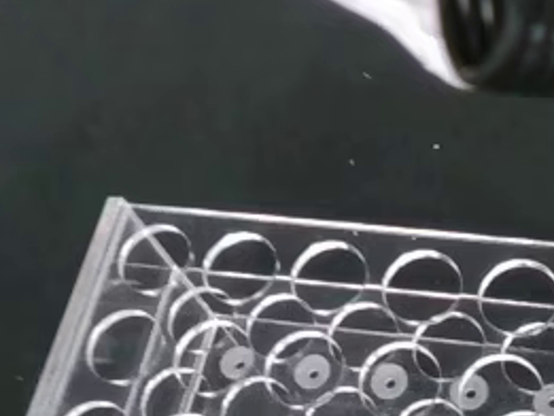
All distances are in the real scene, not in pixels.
I want to know how far the spot at pixel (397, 128) is from the spot at pixel (538, 179).
2.0 in
Estimate the distance from the camera to the spot at pixel (88, 353).
13.2 in
In this picture, how far from the camera is the spot at pixel (414, 397)?
14.6 in
checking depth order, the spot at pixel (397, 128) or the spot at pixel (107, 223) nearer the camera?
the spot at pixel (107, 223)
Tell me the distance between the camera and the spot at pixel (7, 234).
17.6 in
